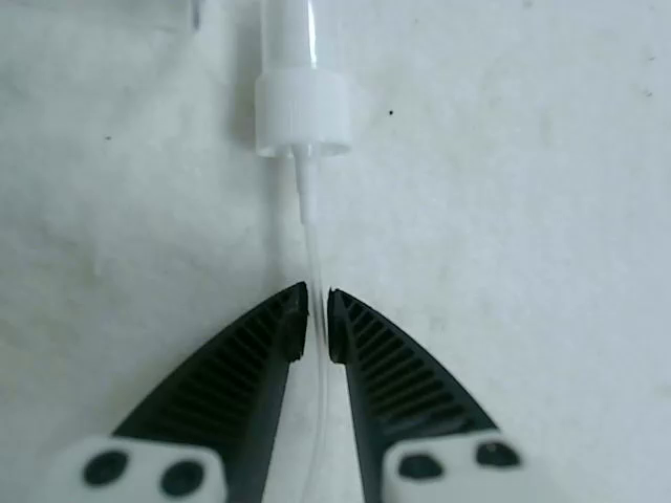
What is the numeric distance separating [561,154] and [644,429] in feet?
0.347

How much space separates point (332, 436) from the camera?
145mm

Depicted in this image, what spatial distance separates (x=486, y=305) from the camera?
154mm

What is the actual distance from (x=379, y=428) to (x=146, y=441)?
0.134 ft

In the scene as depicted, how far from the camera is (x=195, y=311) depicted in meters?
0.131

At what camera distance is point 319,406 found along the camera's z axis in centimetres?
14.4

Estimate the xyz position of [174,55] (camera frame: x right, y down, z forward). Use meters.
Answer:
(-0.045, -0.052, 0.125)

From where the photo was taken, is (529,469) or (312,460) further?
(312,460)

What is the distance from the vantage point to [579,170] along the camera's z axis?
16.0 centimetres

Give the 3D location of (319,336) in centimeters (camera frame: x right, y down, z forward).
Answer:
(-0.8, 2.6, 14.1)

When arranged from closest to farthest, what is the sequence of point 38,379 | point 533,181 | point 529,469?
point 529,469 → point 38,379 → point 533,181

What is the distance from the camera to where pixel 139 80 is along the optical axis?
0.123m

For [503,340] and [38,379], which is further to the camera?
[503,340]

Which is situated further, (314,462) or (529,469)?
(314,462)

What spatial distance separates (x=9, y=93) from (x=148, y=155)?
0.034 metres

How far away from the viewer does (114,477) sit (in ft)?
0.239

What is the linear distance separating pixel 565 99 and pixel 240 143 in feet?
0.352

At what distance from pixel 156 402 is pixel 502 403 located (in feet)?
0.372

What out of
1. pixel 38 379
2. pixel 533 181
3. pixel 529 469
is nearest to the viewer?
pixel 529 469

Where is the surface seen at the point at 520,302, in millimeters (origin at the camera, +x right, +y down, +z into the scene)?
(58, 17, 156)

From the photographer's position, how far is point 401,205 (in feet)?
0.472

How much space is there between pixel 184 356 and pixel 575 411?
0.432 feet

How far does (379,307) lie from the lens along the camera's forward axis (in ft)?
0.472
